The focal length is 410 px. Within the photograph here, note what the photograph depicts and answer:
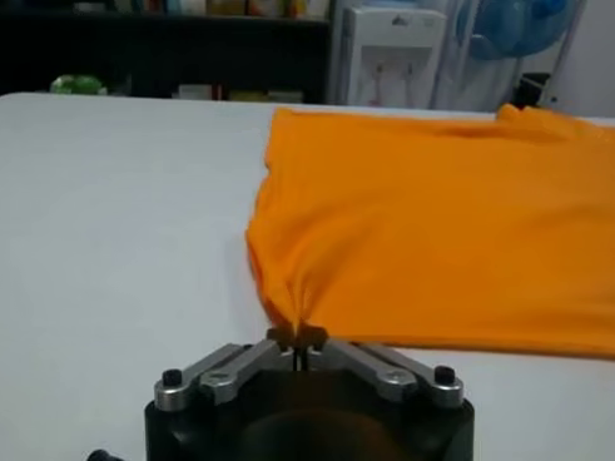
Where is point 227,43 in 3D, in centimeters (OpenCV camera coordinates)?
(-33.3, -77.1, 168.8)

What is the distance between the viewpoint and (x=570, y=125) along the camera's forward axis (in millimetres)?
579

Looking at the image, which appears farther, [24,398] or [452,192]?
[452,192]

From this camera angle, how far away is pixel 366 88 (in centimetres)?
147.1

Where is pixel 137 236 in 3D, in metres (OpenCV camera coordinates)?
(-0.132, 0.004, 0.309)

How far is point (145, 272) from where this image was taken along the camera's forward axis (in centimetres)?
27.3

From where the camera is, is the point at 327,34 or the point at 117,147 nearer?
the point at 117,147

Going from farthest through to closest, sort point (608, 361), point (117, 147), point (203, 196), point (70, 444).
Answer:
point (117, 147), point (203, 196), point (608, 361), point (70, 444)

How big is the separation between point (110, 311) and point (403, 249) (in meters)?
0.207

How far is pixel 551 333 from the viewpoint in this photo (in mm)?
272

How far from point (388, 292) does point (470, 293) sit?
57 millimetres

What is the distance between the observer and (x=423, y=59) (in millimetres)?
1430

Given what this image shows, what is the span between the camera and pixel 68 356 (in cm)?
20.8

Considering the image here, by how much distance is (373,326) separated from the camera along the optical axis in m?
0.264

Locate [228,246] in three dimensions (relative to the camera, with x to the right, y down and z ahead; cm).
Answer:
(-6.0, 1.2, 30.7)

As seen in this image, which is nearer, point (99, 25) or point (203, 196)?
point (203, 196)

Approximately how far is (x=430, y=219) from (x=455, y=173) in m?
0.106

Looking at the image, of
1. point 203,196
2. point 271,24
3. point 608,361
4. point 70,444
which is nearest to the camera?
point 70,444

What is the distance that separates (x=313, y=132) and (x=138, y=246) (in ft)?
0.900

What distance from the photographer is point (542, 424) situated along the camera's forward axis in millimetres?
201

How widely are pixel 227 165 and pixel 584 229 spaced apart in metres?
0.329

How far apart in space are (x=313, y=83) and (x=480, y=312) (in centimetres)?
165.1

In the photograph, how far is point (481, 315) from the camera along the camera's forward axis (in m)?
0.277
